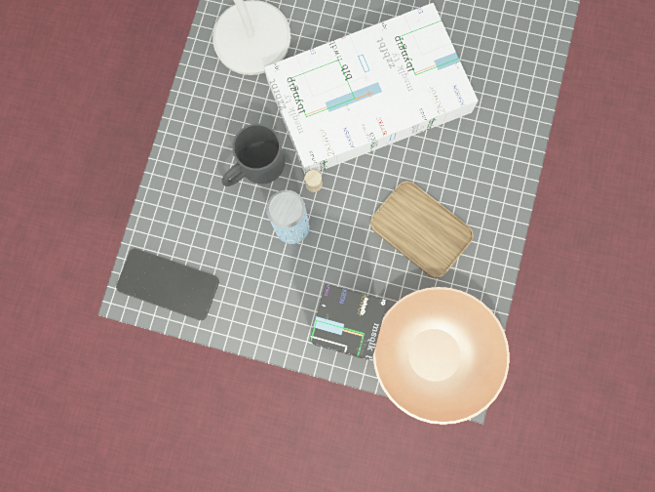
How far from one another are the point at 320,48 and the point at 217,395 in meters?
0.95

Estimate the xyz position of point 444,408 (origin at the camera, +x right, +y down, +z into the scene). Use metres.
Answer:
(0.167, 0.231, 0.956)

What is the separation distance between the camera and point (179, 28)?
182.1 cm

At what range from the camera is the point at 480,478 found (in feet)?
5.28

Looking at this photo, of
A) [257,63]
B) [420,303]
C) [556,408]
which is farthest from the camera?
[556,408]

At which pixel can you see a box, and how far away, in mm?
(370, 89), 1019 mm

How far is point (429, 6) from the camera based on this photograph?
3.413 feet

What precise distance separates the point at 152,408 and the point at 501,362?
3.307ft

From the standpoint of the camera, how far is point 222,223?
3.411 ft

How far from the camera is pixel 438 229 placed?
3.376ft

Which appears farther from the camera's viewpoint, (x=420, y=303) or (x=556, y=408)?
(x=556, y=408)

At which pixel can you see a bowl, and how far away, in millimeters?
[442,355], 996 millimeters

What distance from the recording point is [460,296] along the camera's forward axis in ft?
3.15

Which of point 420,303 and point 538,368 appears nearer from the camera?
point 420,303

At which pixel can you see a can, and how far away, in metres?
[288, 216], 0.902 metres

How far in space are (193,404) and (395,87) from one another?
1.00 metres

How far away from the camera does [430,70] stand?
1.02 m

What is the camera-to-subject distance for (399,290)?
1.02 metres

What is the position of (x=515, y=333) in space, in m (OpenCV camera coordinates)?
(0.464, 0.216, 1.667)

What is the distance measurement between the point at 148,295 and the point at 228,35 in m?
0.43
